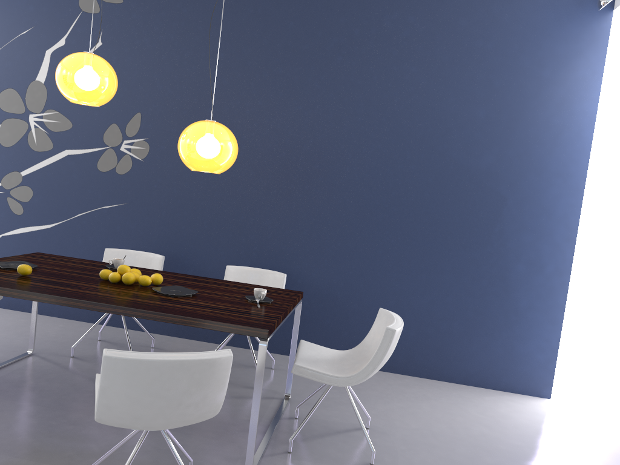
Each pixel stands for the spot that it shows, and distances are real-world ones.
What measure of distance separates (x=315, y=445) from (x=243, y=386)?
945 millimetres

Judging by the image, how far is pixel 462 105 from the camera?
14.7ft

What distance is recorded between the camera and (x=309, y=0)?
4600mm

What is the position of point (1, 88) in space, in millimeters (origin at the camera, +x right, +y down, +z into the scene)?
(-2906, -1354, 5058)

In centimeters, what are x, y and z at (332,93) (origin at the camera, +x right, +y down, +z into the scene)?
(20, -120, 462)

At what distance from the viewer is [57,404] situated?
3314 mm

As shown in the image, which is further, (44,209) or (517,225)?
(44,209)

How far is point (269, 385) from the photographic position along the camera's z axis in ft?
13.3

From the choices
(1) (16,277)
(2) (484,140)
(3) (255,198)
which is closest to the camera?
(1) (16,277)

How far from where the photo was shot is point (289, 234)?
4.75m

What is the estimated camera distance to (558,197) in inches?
174

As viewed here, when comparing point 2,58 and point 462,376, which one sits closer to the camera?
point 462,376

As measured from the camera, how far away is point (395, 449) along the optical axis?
3261mm

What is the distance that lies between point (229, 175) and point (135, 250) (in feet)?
3.40

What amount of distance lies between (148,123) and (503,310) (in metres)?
3.53

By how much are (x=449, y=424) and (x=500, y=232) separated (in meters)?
1.65

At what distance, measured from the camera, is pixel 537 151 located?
4411 mm

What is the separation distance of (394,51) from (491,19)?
81cm

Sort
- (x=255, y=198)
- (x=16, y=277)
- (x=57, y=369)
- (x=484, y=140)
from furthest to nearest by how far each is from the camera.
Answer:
(x=255, y=198)
(x=484, y=140)
(x=57, y=369)
(x=16, y=277)

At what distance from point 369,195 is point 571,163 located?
1.66 meters

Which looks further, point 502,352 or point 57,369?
point 502,352

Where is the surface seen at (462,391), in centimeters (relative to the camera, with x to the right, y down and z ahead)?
(126, 132, 445)

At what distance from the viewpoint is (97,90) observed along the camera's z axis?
322 cm
